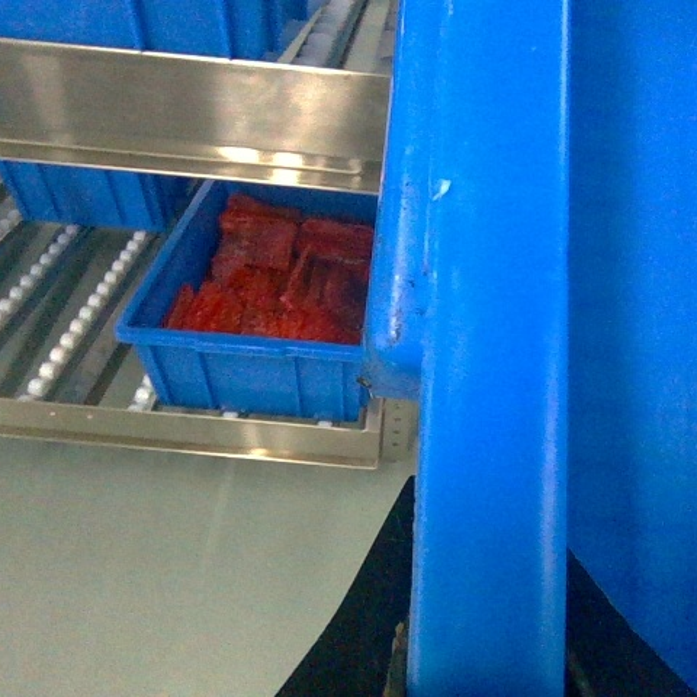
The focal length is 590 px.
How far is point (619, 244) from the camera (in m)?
0.228
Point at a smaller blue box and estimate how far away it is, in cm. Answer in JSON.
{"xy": [257, 312], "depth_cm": 98.0}
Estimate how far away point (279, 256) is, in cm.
107.6
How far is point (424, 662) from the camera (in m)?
0.060
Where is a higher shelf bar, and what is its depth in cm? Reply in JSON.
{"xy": [150, 109], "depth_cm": 44.7}
